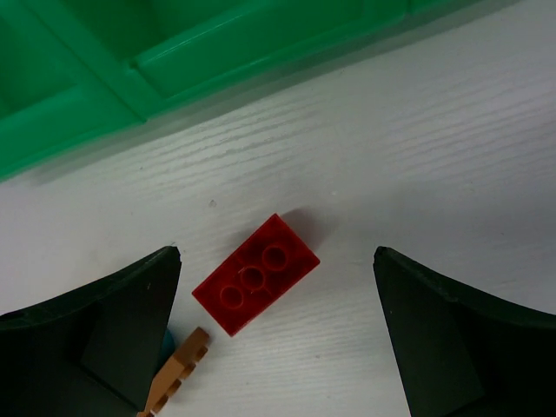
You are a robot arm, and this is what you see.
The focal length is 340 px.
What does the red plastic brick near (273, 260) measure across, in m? Roughly 0.031 m
